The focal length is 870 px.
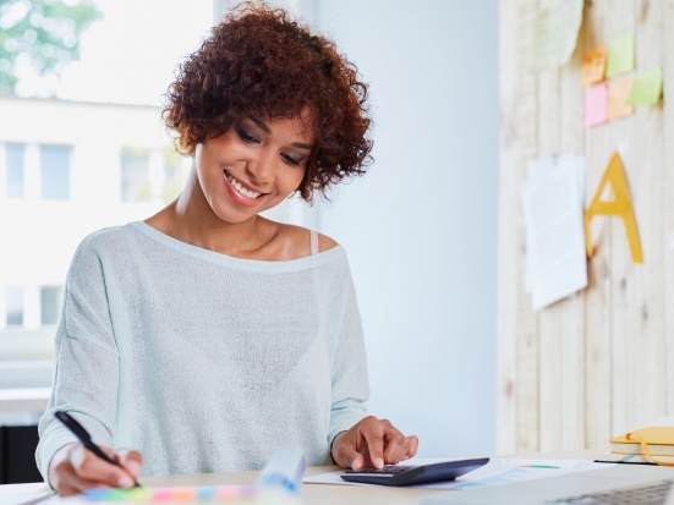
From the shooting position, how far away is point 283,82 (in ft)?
4.20

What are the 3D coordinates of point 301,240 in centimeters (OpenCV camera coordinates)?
(-6, -2, 149)

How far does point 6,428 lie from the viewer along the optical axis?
6.97 feet

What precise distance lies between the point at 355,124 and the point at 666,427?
0.66 m

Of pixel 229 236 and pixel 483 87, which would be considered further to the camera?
pixel 483 87

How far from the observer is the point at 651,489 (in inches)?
31.5

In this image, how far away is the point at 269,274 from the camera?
4.64 feet

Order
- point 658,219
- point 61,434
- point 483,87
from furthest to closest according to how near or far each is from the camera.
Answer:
1. point 483,87
2. point 658,219
3. point 61,434

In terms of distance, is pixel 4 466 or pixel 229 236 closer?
pixel 229 236

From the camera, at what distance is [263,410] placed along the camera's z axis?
4.40 feet

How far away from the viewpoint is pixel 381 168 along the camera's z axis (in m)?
2.62

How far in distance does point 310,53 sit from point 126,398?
59cm

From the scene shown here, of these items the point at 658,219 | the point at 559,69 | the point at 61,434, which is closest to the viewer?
the point at 61,434

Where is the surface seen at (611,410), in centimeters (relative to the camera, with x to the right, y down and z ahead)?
(56, 33, 180)

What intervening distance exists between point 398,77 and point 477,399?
0.96 metres

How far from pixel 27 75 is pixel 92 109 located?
0.20m

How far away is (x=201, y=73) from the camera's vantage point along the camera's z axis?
1350 millimetres

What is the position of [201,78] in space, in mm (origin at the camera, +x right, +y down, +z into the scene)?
(-209, -268, 1346)

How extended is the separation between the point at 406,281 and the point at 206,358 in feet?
4.28

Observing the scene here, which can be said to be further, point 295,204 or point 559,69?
point 295,204

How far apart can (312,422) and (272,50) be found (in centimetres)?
57

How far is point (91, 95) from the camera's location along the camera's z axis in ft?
8.40

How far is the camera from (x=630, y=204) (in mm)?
1748
